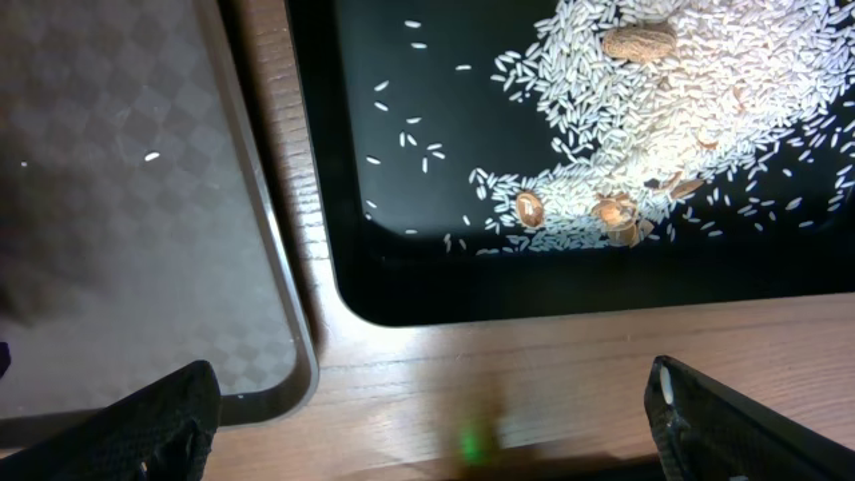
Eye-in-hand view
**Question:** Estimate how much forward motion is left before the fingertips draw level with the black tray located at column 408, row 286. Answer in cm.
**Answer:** 11.5 centimetres

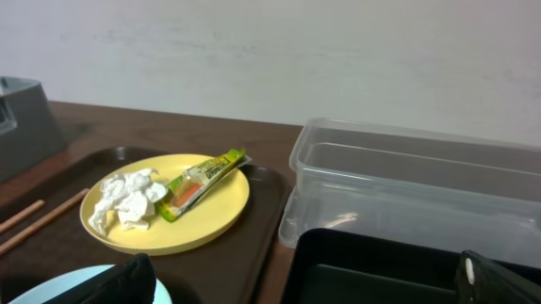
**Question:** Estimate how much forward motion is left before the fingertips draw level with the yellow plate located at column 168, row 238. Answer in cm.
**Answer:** 18.7 centimetres

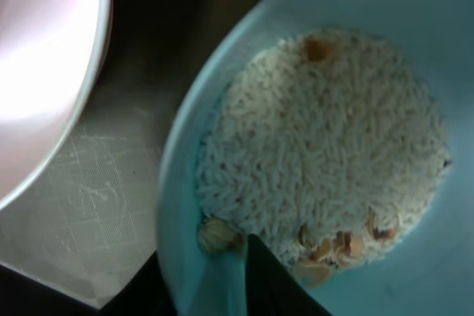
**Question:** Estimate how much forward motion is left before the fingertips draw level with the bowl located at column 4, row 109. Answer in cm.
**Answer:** 2.2 centimetres

